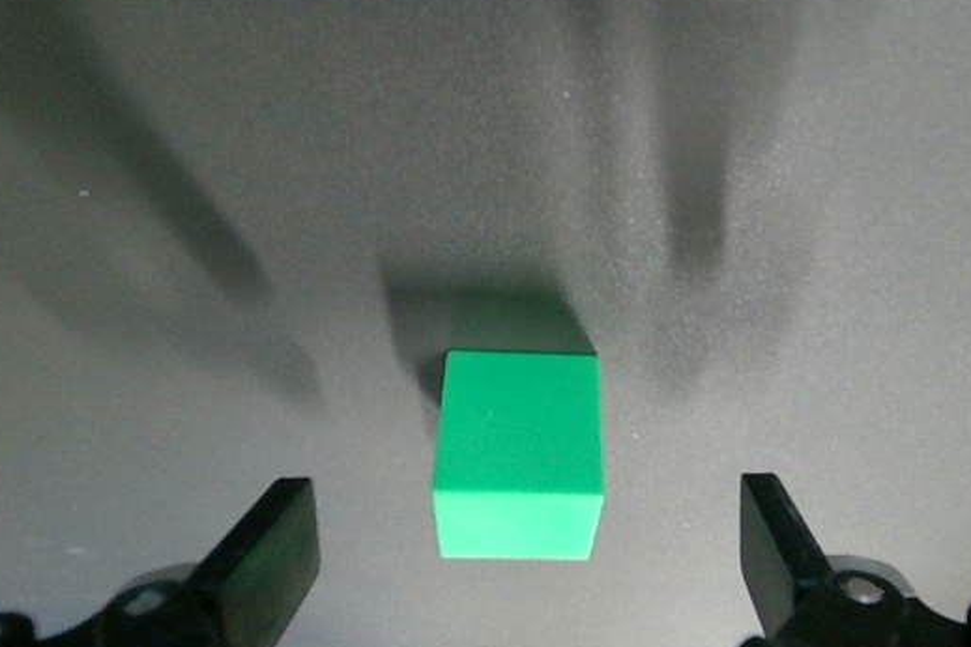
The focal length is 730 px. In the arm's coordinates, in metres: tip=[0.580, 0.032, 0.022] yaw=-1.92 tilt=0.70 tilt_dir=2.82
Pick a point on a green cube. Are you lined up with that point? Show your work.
Green cube: pixel (519, 474)
Where the gripper would land if it went straight down: (530, 523)
Error right in the picture ≈ 0.000 m
Error up in the picture ≈ 0.024 m
Picture right, in the arm's axes = (cos(yaw), sin(yaw)) = (cos(-1.92), sin(-1.92)) = (-0.342, -0.940)
Picture up, in the arm's axes = (-sin(yaw), cos(yaw)) = (0.940, -0.342)
Move = error right × picture right + error up × picture up = 0.000 × (-0.342, -0.940) + 0.024 × (0.940, -0.342) = (0.023, -0.008) m
New position = tip + move = (0.580, 0.032) + (0.023, -0.008) = (0.603, 0.024) m
Length of the move = √(0.023² + (-0.008)²) = 0.024 m
Lined up (within 0.02 m)? 0.024 ≥ 0.02, so no
